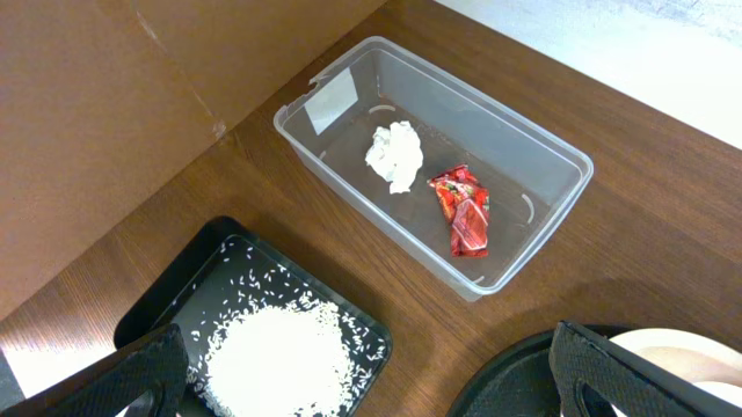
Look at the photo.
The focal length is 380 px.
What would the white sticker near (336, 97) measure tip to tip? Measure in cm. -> 7.8
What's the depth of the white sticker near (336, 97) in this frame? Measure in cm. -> 50.2
